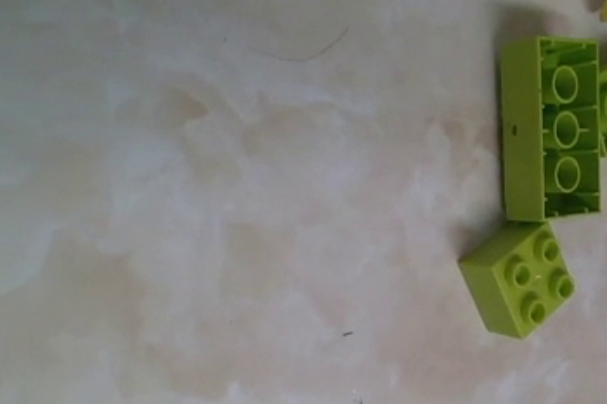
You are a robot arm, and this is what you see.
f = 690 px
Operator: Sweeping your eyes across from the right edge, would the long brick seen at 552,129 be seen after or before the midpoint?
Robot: Before
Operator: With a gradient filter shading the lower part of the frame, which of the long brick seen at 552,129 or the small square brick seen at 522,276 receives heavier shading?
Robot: The small square brick
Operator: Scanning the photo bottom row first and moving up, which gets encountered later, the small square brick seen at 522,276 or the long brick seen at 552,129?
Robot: The long brick
